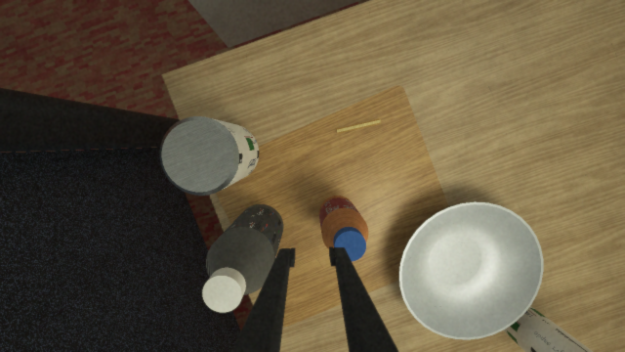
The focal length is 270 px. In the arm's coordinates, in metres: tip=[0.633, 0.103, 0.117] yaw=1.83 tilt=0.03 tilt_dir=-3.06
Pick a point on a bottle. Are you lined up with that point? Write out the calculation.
Bottle: at (343, 226)
Spot straight below the gripper: (310, 189)
Error right in the image ≈ 0.032 m
Error up in the image ≈ -0.020 m
Image right, in the arm's axes = (cos(yaw), sin(yaw)) = (cos(1.83), sin(1.83)) = (-0.256, 0.967)
Image up, in the arm's axes = (-sin(yaw), cos(yaw)) = (-0.967, -0.256)
Move = error right × image right + error up × image up = 0.032 × (-0.256, 0.967) + (-0.020) × (-0.967, -0.256) = (0.011, 0.036) m
Goal = tip + move = (0.633, 0.103) + (0.011, 0.036) = (0.644, 0.139) m
Distance to move = √(0.011² + 0.036²) = 0.038 m
Lined up (within 0.02 m)? 0.038 ≥ 0.02, so no
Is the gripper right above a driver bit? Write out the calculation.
Driver bit: at (357, 126)
Spot straight below the gripper: (310, 189)
Error right in the image ≈ 0.063 m
Error up in the image ≈ 0.082 m
Image right, in the arm's axes = (cos(yaw), sin(yaw)) = (cos(1.83), sin(1.83)) = (-0.256, 0.967)
Image up, in the arm's axes = (-sin(yaw), cos(yaw)) = (-0.967, -0.256)
Move = error right × image right + error up × image up = 0.063 × (-0.256, 0.967) + 0.082 × (-0.967, -0.256) = (-0.095, 0.040) m
Goal = tip + move = (0.633, 0.103) + (-0.095, 0.040) = (0.538, 0.143) m
Distance to move = √((-0.095)² + 0.040²) = 0.103 m
Lined up (within 0.02 m)? 0.103 ≥ 0.02, so no
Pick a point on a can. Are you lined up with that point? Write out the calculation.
Can: at (207, 154)
Spot straight below the gripper: (310, 189)
Error right in the image ≈ -0.095 m
Error up in the image ≈ 0.053 m
Image right, in the arm's axes = (cos(yaw), sin(yaw)) = (cos(1.83), sin(1.83)) = (-0.256, 0.967)
Image up, in the arm's axes = (-sin(yaw), cos(yaw)) = (-0.967, -0.256)
Move = error right × image right + error up × image up = -0.095 × (-0.256, 0.967) + 0.053 × (-0.967, -0.256) = (-0.027, -0.105) m
Goal = tip + move = (0.633, 0.103) + (-0.027, -0.105) = (0.606, -0.002) m
Distance to move = √((-0.027)² + (-0.105)²) = 0.108 m
Lined up (within 0.02 m)? 0.108 ≥ 0.02, so no
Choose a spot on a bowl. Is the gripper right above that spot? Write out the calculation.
Bowl: at (471, 270)
Spot straight below the gripper: (310, 189)
Error right in the image ≈ 0.224 m
Error up in the image ≈ -0.119 m
Image right, in the arm's axes = (cos(yaw), sin(yaw)) = (cos(1.83), sin(1.83)) = (-0.256, 0.967)
Image up, in the arm's axes = (-sin(yaw), cos(yaw)) = (-0.967, -0.256)
Move = error right × image right + error up × image up = 0.224 × (-0.256, 0.967) + (-0.119) × (-0.967, -0.256) = (0.058, 0.247) m
Goal = tip + move = (0.633, 0.103) + (0.058, 0.247) = (0.691, 0.350) m
Distance to move = √(0.058² + 0.247²) = 0.254 m
Lined up (within 0.02 m)? 0.254 ≥ 0.02, so no
